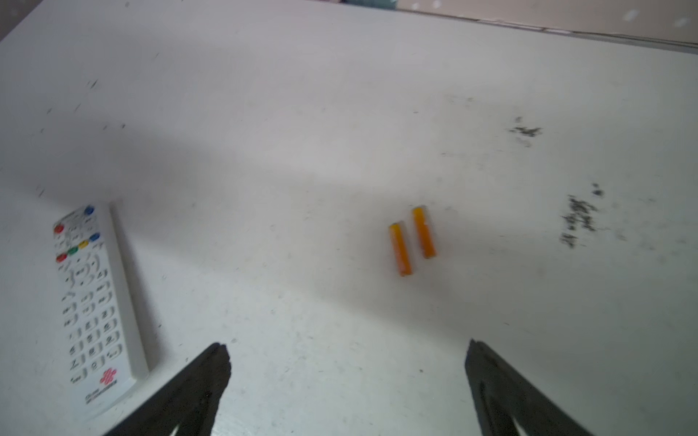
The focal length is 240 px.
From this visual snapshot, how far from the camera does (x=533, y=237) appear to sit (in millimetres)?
213

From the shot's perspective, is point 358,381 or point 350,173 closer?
point 358,381

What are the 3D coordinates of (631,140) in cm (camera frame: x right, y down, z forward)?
(27.4, -6.7, 23.6)

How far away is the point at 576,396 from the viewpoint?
173 mm

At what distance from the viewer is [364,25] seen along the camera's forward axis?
32.6cm

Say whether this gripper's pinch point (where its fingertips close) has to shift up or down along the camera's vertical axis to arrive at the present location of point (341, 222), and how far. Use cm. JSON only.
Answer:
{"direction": "up", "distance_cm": 4.3}

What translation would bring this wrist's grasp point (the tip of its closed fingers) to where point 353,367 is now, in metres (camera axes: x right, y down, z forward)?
(0.006, 0.062, 0.097)

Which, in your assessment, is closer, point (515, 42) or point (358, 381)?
point (358, 381)

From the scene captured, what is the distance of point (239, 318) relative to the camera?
0.694ft

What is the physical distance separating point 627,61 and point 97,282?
57.2 cm

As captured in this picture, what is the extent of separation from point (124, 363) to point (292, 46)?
35.7 centimetres

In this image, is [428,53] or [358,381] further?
[428,53]

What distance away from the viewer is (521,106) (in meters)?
0.261

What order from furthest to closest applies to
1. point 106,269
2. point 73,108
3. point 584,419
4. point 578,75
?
point 73,108 > point 578,75 > point 106,269 > point 584,419

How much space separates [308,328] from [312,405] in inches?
1.99

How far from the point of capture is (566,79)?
0.268 meters

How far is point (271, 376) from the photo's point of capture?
0.195m

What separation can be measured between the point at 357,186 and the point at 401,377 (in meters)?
0.157

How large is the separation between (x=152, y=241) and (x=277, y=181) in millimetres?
136

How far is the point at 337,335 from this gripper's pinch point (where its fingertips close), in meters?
0.114

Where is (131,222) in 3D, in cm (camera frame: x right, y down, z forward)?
(-22.6, 0.8, 25.4)

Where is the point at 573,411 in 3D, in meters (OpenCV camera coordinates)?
(0.157, 0.129, 0.170)

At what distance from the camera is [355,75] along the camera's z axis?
0.296 m

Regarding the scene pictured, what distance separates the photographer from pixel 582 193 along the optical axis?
223 millimetres

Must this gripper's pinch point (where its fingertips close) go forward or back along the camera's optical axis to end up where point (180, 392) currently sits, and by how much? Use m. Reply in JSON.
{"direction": "back", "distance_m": 0.025}

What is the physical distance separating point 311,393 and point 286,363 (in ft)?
0.094

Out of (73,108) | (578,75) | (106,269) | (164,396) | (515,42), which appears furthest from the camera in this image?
(73,108)
